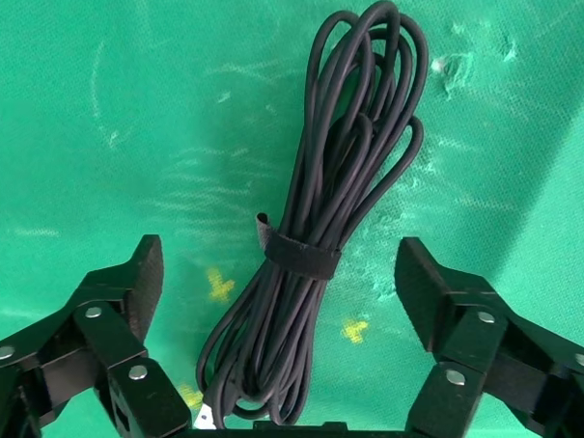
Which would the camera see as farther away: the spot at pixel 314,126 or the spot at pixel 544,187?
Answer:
It would be the spot at pixel 544,187.
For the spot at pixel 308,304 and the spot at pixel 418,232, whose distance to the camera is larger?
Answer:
It would be the spot at pixel 418,232.
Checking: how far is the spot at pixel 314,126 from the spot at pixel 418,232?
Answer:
Straight line: 0.067m.
